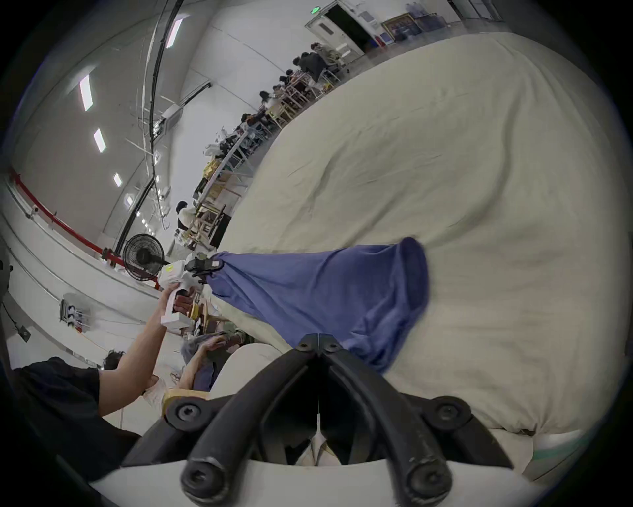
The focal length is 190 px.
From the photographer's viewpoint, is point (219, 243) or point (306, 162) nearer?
point (306, 162)

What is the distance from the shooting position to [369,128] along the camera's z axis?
436mm

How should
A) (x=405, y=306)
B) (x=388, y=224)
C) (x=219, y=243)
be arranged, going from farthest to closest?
(x=219, y=243) → (x=388, y=224) → (x=405, y=306)

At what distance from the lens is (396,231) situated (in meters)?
0.261

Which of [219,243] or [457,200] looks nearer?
[457,200]

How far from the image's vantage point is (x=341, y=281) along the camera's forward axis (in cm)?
27.3

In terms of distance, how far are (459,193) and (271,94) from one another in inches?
228.79

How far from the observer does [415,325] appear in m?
0.189

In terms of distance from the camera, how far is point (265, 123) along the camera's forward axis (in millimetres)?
4773

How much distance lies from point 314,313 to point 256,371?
5.51 inches

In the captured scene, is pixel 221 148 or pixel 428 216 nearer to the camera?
pixel 428 216

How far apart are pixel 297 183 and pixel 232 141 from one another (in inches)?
43.14

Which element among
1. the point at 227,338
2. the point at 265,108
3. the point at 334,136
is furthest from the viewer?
the point at 265,108

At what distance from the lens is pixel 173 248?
12.209ft

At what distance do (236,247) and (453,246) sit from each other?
0.769 m

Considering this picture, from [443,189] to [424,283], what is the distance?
0.145 metres

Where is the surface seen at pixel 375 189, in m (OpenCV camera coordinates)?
(0.110, -0.121, 0.329)

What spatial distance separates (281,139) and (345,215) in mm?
1160

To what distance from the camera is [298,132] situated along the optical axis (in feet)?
3.114

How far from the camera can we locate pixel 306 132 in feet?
2.723

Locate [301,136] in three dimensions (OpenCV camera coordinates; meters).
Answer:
(-0.080, -0.604, 0.850)

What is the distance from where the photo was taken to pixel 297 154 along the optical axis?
735 millimetres

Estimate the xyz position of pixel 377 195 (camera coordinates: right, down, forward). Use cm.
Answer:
(11.1, -10.4, 31.7)
